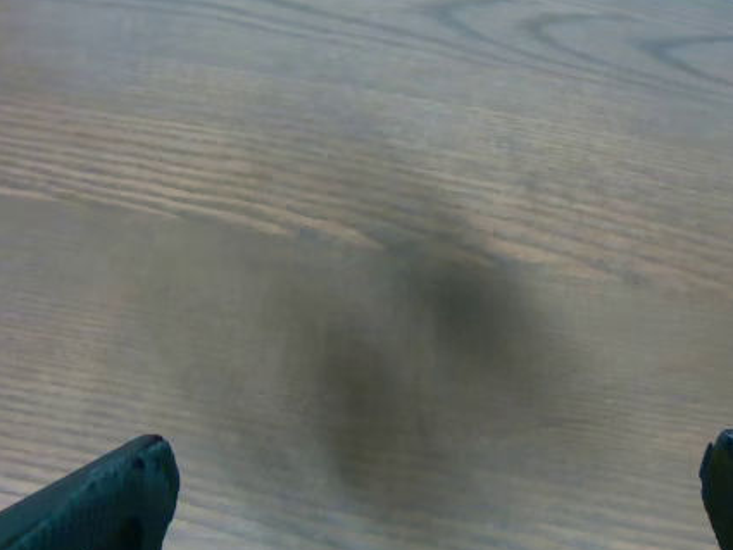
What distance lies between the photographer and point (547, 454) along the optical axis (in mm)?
308

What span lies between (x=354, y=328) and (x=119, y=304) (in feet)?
0.468

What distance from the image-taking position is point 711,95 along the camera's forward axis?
44.2 cm

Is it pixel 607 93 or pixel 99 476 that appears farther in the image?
pixel 607 93

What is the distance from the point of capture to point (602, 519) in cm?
28.9

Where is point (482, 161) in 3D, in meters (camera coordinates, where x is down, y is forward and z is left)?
(-0.085, 0.410, -0.087)

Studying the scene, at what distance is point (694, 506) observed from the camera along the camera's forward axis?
29.0 cm

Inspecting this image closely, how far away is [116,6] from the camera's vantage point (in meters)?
0.498

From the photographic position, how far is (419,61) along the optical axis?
0.464 metres

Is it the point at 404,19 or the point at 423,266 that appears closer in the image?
the point at 423,266

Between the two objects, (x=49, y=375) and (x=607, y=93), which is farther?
(x=607, y=93)

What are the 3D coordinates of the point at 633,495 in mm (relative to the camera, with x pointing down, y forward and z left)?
(123, 295, -148)

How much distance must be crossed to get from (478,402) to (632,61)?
342mm

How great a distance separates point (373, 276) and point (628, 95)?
0.274 m

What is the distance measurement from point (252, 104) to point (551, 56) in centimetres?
25.4

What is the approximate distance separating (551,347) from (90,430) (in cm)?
26.5

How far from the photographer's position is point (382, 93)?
0.445 m

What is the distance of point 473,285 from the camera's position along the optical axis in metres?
0.360

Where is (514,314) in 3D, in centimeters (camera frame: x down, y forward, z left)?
(2.5, 35.0, -9.5)

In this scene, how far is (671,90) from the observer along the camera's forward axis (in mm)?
444

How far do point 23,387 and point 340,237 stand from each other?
0.198 m

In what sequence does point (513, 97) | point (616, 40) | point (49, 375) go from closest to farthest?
point (49, 375) → point (513, 97) → point (616, 40)

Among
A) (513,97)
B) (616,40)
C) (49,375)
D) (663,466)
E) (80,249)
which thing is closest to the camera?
(663,466)
